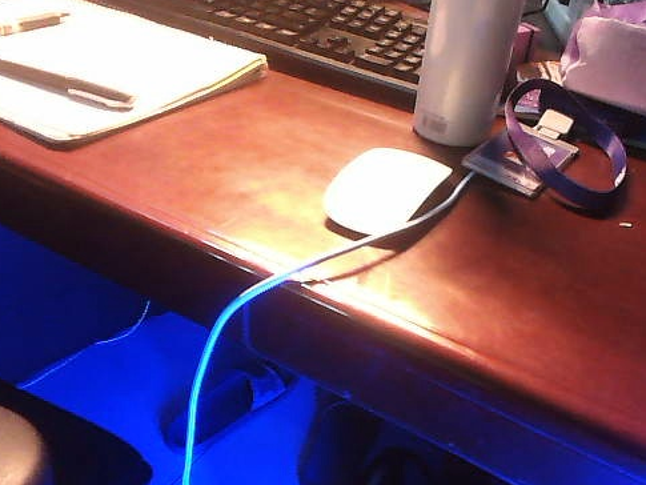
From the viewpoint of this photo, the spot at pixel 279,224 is 14.5 inches away.
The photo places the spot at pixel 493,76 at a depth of 17.8 inches.
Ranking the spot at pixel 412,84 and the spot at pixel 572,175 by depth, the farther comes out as the spot at pixel 412,84.
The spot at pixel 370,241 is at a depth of 13.7 inches.
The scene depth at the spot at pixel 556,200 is 16.5 inches.
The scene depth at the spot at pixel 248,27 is 24.0 inches.
